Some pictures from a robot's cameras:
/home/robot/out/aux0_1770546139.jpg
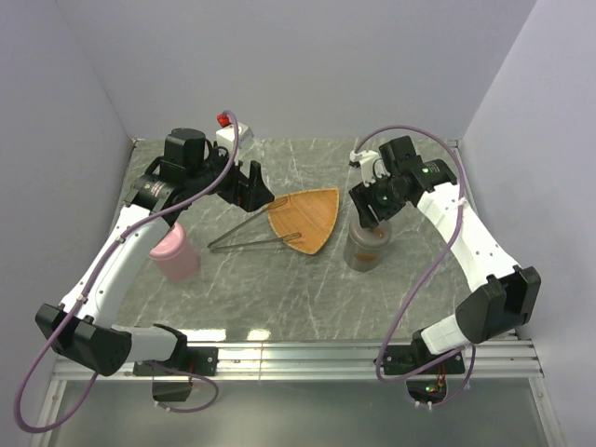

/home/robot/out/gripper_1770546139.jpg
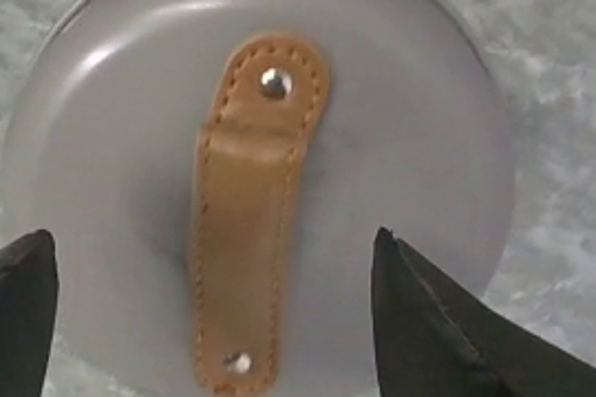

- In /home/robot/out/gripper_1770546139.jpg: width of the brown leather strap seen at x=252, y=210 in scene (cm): 1.9
